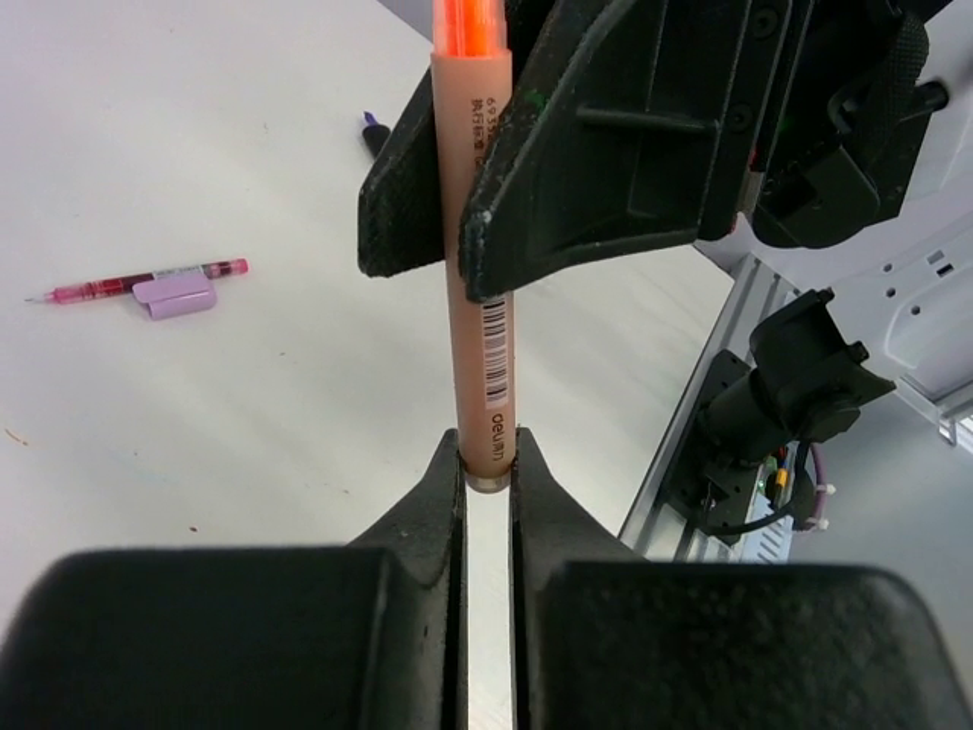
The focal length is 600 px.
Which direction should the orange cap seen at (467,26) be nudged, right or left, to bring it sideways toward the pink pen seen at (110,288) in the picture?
Left
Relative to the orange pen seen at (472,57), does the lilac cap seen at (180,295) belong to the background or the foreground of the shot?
The background
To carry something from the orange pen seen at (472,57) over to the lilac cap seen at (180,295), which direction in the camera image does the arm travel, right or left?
Left
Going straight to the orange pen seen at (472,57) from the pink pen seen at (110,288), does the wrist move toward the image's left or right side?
Right
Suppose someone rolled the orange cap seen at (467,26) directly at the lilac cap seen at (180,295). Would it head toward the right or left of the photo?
Left
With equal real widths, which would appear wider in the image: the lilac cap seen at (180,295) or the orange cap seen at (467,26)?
The orange cap
